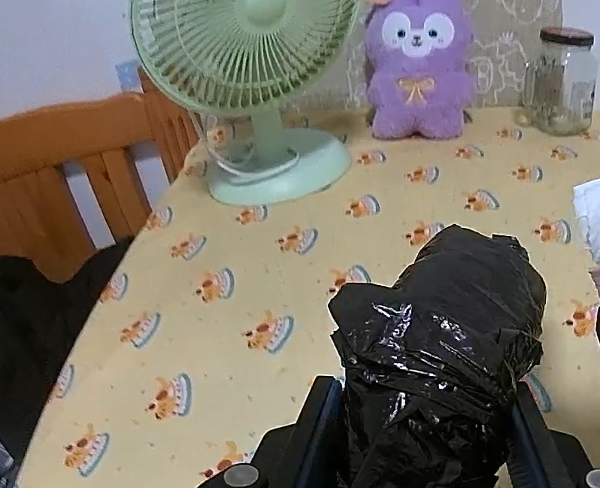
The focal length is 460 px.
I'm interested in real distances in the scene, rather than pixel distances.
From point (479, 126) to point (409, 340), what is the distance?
0.561 meters

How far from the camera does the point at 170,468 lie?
0.260m

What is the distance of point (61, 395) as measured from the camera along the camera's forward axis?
1.066 feet

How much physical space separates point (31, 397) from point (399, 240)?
60.6 cm

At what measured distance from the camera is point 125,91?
2.240ft

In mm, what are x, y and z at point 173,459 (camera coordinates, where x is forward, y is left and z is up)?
(264, 87, -131)

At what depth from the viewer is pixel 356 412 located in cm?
9.5

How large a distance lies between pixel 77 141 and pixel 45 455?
1.897 feet

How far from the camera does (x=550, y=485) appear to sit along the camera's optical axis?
0.060m

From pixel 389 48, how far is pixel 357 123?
0.127 meters

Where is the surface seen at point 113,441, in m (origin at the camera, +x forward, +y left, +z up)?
(0.283, 0.136, -0.130)

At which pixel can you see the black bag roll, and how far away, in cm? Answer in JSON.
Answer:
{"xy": [443, 369], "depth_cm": 9.3}

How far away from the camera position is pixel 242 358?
32.5 cm

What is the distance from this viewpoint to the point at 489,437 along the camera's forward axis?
0.286 ft

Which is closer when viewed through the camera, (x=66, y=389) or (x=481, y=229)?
(x=66, y=389)

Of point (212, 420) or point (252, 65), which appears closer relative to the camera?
point (212, 420)

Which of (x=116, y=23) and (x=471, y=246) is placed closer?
(x=471, y=246)

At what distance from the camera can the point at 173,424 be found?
288 mm
